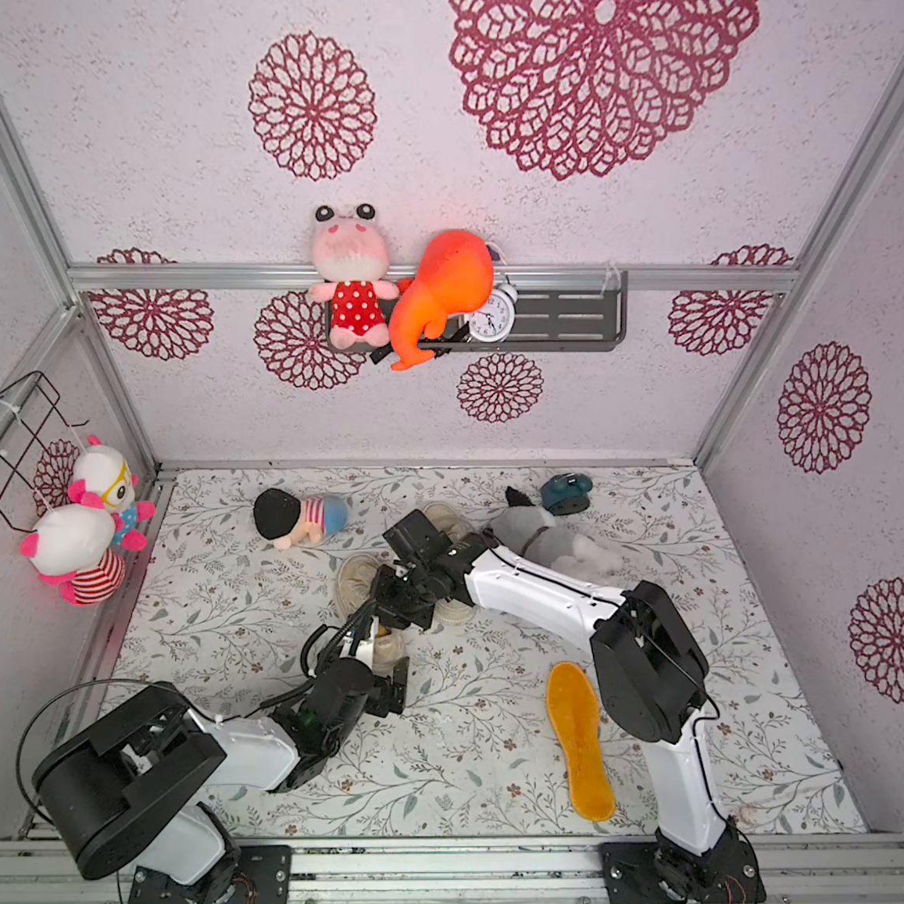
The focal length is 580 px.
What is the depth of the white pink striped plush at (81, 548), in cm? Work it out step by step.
Actual size ≈ 15.6 cm
Endpoints: (46, 512), (116, 583)
Size in the image = √((116 - 46)² + (583 - 512)²) = 100 px
Depth = focal length × actual size / size in the image = 580 × 15.6 / 100 = 90.5 cm
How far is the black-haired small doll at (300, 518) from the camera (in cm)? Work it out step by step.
Actual size ≈ 17.3 cm
Endpoints: (253, 518), (348, 518)
Size in the image = 348 - 253 = 95 px
Depth = focal length × actual size / size in the image = 580 × 17.3 / 95 = 105.6 cm
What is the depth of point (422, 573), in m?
0.78
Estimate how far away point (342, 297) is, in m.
0.88
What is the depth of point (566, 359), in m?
1.10
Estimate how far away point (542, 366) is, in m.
1.11
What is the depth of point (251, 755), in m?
0.57
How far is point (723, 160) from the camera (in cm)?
83.3
